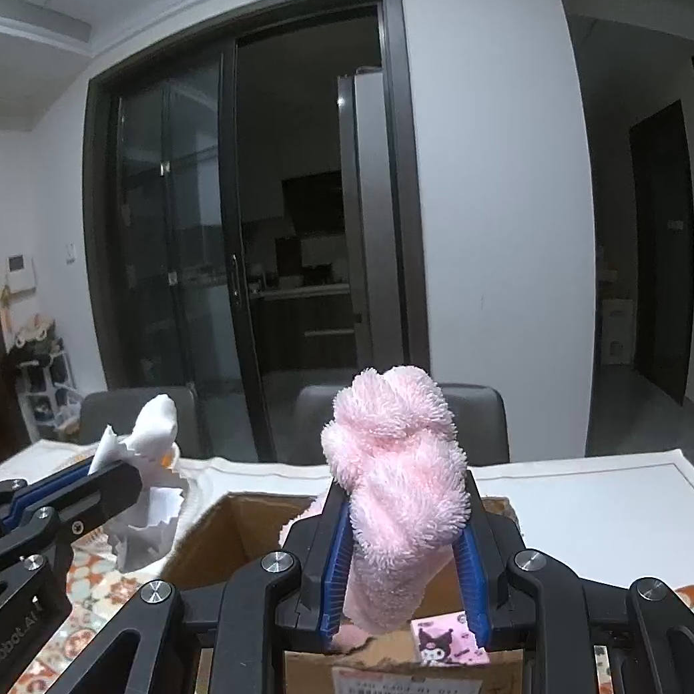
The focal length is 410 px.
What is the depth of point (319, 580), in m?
0.070
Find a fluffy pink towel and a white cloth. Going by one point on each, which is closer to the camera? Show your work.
Fluffy pink towel: at (389, 444), depth ~ 9.8 cm
White cloth: at (141, 534), depth ~ 13.9 cm
Depths: 9.8 < 13.9
Closer: fluffy pink towel
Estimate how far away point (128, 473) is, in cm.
13.2
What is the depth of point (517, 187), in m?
1.202
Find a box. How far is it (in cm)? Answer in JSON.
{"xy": [237, 531], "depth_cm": 31.5}
